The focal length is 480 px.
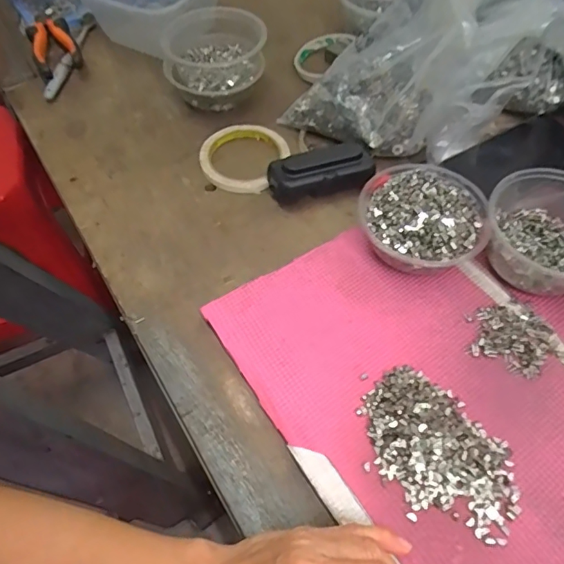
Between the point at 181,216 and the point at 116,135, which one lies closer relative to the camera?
the point at 181,216

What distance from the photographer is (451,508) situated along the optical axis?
334mm

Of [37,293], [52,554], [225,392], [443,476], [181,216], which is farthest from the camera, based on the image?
[37,293]

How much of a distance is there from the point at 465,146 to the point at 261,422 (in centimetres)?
34.8

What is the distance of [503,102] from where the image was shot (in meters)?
0.472

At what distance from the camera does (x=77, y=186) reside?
0.521 m

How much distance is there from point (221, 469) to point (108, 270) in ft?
0.704

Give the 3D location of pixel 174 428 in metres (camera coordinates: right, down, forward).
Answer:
(-0.237, 0.323, 1.068)

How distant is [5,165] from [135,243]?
0.658 m

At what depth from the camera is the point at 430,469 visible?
13.60 inches

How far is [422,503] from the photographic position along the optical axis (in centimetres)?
33.6

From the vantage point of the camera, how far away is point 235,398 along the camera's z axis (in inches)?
15.39

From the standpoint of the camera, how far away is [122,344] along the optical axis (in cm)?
105.9

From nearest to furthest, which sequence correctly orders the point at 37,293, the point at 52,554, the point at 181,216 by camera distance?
the point at 52,554, the point at 181,216, the point at 37,293

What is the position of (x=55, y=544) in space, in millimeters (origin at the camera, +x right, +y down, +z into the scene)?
(-145, 167, 308)

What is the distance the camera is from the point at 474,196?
443mm

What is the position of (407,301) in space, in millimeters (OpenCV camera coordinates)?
(111, 17, 430)

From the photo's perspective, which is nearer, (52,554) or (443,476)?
(52,554)

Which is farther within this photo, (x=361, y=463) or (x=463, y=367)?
(x=463, y=367)

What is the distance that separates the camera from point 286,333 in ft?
1.347

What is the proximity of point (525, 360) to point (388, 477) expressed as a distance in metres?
0.152

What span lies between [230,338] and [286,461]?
108mm

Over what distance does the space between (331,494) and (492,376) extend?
161 mm
